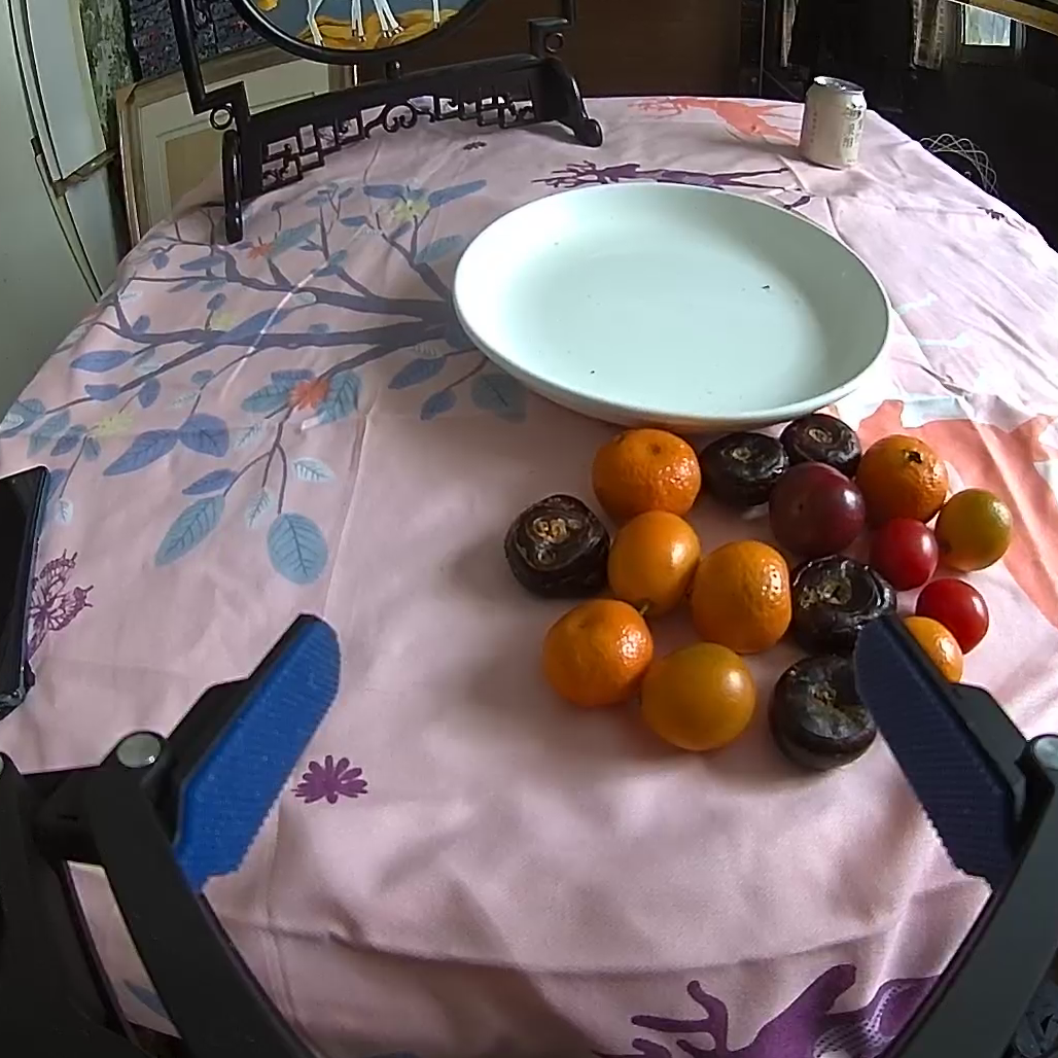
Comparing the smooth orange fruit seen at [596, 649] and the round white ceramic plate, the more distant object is the round white ceramic plate.
